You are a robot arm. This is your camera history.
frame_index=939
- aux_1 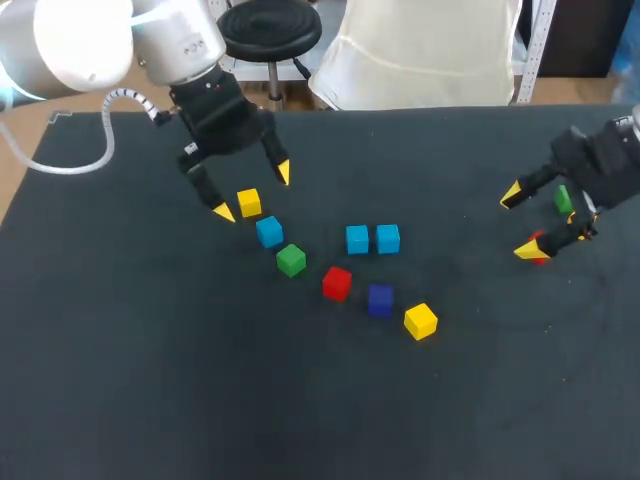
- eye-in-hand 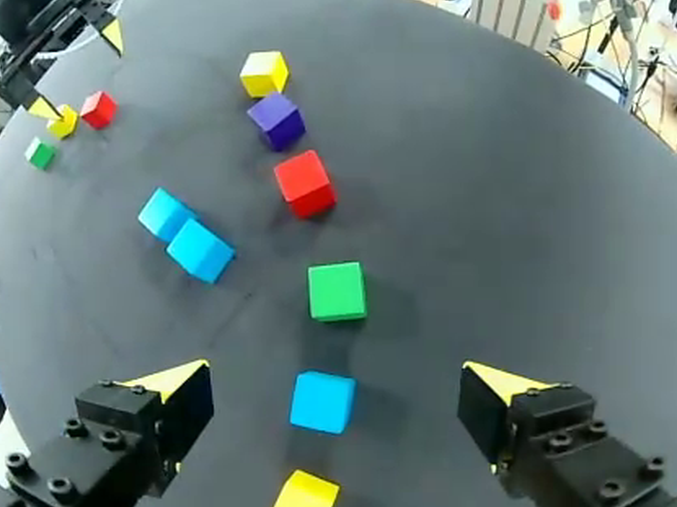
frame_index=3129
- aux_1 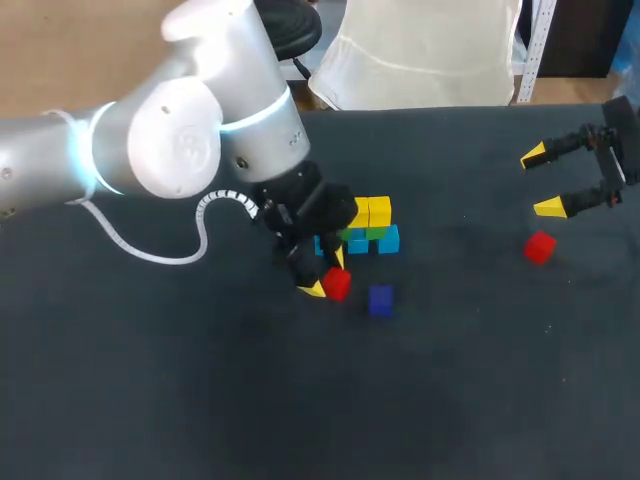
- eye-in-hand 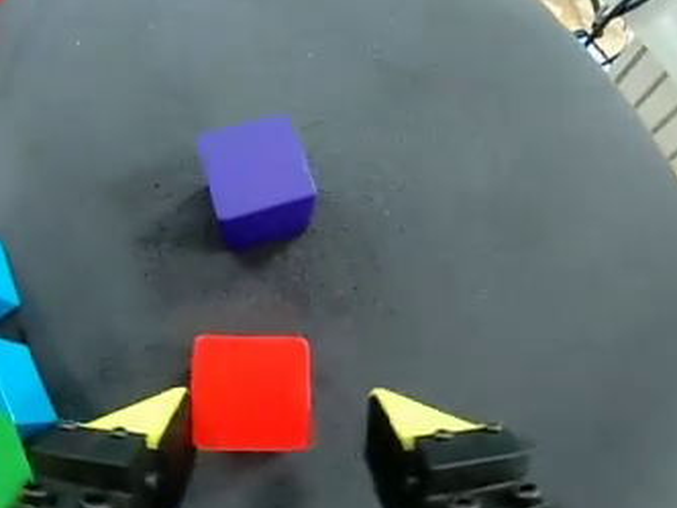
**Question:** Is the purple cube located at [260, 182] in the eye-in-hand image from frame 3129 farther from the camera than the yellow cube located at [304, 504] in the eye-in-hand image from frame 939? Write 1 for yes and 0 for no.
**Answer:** 0

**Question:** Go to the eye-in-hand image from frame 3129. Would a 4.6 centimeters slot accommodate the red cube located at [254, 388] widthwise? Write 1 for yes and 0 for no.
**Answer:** 1

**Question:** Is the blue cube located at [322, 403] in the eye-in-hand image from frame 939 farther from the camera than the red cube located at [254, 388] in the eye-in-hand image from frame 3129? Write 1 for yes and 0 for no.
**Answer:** 1

